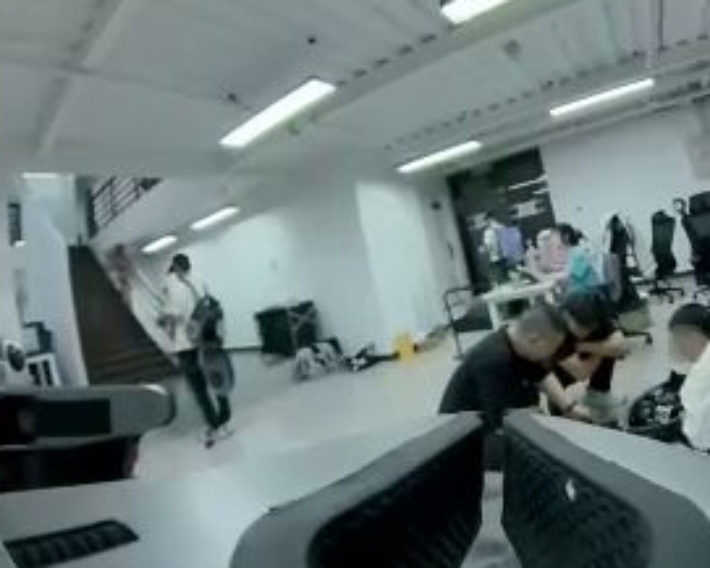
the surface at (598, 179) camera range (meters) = 4.13
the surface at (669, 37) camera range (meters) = 2.71
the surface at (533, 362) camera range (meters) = 1.54
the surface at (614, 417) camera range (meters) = 1.88
